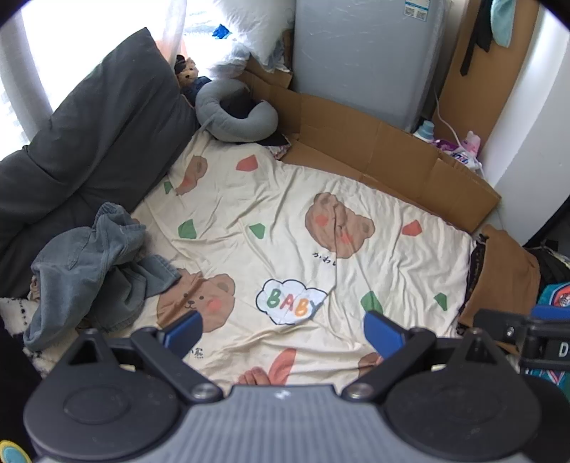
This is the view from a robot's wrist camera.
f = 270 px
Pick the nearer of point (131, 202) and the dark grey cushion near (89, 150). The dark grey cushion near (89, 150)
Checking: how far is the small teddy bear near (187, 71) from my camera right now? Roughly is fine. 71 cm
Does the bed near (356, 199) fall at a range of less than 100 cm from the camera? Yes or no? Yes
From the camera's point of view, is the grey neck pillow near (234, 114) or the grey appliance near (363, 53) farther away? The grey neck pillow
